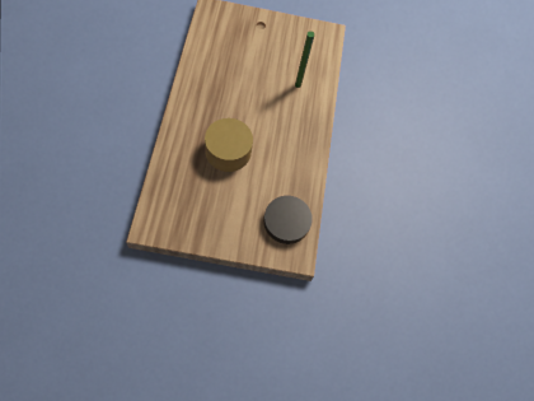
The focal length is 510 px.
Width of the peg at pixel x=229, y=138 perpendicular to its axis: 31 millimetres
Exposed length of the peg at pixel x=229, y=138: 17 millimetres
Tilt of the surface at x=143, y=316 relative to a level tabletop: 0 degrees
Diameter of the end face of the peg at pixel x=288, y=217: 30 millimetres
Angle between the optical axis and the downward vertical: 24 degrees
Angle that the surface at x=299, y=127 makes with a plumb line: 90 degrees
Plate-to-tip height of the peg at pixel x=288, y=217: 7 millimetres
